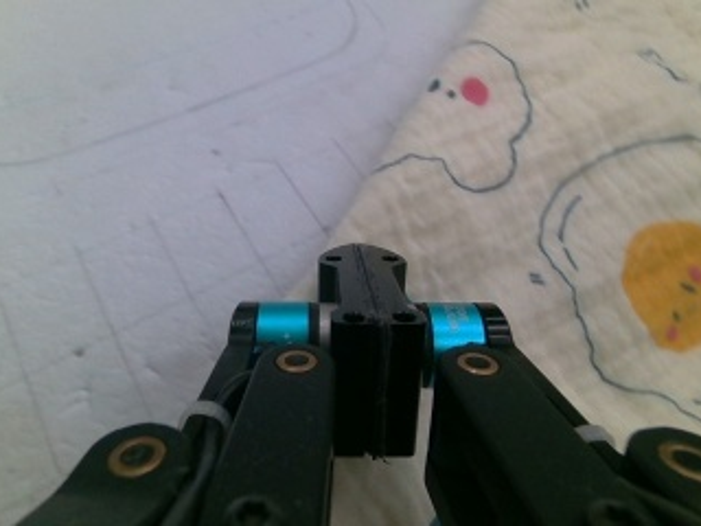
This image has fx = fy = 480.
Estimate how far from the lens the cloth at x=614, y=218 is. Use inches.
5.6 in
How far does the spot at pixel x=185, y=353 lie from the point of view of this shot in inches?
4.3 in
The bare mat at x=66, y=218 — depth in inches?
4.7 in
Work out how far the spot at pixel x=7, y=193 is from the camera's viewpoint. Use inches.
4.7 in
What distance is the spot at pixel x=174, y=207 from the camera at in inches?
5.0 in
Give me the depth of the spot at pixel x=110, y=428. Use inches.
3.9 in
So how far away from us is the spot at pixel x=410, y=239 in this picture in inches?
4.7 in
